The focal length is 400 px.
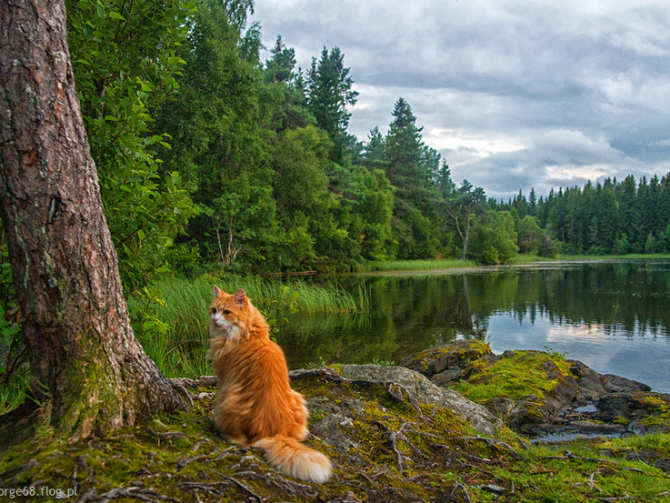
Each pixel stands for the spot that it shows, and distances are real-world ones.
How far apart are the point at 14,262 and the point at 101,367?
0.73 metres

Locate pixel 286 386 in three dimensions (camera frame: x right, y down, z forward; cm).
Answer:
(-34, 95, 286)

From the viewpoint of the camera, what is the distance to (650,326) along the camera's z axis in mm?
12883

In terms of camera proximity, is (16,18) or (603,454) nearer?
(16,18)

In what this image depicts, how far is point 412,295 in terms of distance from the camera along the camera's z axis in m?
20.8

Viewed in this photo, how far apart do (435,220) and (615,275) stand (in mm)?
22656

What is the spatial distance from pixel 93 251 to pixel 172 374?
4.33 meters

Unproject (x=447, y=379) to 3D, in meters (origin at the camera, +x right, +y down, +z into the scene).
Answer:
(2.13, 2.41, 7.51)

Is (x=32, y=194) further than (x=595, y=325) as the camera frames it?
No

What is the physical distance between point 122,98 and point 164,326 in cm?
245

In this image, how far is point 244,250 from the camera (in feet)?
79.3

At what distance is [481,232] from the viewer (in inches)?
2098

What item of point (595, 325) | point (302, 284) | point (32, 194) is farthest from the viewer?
point (302, 284)

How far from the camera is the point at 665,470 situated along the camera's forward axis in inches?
133

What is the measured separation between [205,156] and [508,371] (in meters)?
20.1

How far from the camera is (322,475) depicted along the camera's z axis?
2295 millimetres

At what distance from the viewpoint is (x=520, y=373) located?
7184mm

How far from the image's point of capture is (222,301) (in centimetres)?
317

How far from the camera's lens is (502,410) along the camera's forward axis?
18.6ft

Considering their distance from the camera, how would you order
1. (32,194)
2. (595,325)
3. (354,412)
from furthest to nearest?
1. (595,325)
2. (354,412)
3. (32,194)

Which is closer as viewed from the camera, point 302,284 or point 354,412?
point 354,412

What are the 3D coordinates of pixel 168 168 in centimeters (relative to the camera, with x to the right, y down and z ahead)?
(-668, -334, 1649)

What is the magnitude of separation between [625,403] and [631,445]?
2.62 metres
